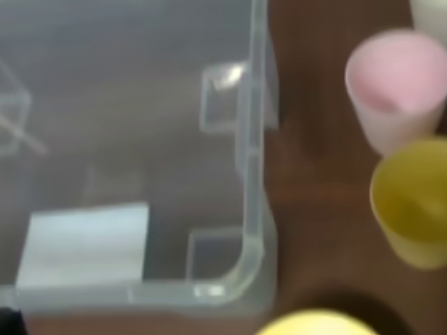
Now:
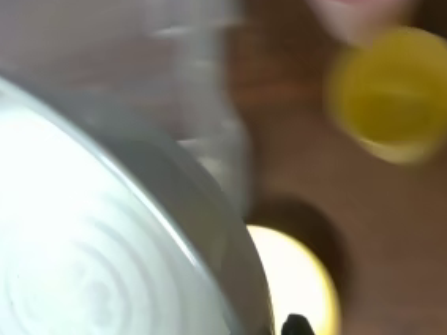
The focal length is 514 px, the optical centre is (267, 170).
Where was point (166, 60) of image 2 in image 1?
[208, 153]
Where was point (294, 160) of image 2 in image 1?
[323, 256]
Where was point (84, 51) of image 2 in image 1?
[132, 138]
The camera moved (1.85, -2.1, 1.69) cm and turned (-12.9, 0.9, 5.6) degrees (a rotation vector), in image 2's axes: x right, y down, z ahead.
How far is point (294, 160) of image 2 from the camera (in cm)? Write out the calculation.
In image 1: (323, 256)
Lens distortion: small
Without the rotation = (323, 256) rotated by (12.9, -0.9, -5.6) degrees = (317, 134)
Disparity in y = 134 - 160 = -26 px
Pixels from centre = 134 - 170 = -36 px
Depth = (focal length * move down - pixels from centre * move ahead) / disparity = (514 * (-2.1) - (-36) * 1.69) / (-26) = (-1079.4 - (-60.84)) / (-26) = -1018.56 / (-26) = 39.2 cm
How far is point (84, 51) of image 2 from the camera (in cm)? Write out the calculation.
In image 1: (132, 138)
Lens distortion: small
Without the rotation = (132, 138) rotated by (12.9, -0.9, -5.6) degrees = (110, 33)
Disparity in x = 110 - 84 = 26 px
Pixels from centre = 110 - 267 = -157 px
Depth = (focal length * move right - pixels from centre * move ahead) / disparity = (514 * 1.85 - (-157) * 1.69) / 26 = (950.9 - (-265.33)) / 26 = 1216.23 / 26 = 46.8 cm
